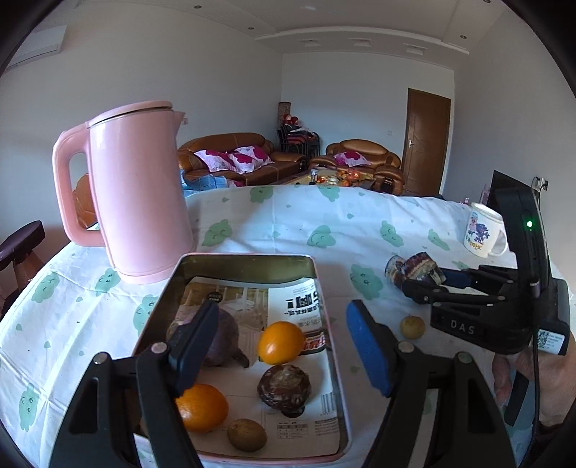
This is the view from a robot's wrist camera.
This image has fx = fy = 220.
Prompt: How do the pink tin box @ 326,324 and the small brown fruit @ 247,434 compare, which is closer to the camera? Reply in plain English.
Response: Going with the small brown fruit.

Prompt: Need the farther of the dark brown fruit @ 284,387 and the tall pink kettle @ 139,191 from the camera. Reply in plain English.
Response: The tall pink kettle is farther.

Prompt: Depth of the small yellow fruit @ 412,326 from the viewer? Reply in plain English.
Response: It's about 18.4cm away.

Prompt: If you measured straight from the small brown fruit @ 247,434 to the small yellow fruit @ 412,326 with a ruler, what would you get? Reply in plain English.
Response: Somewhere around 18.0cm.

Prompt: What distance separates pixel 360,318 from the camera? Reply in plain English.
Response: It's 9.0cm away.

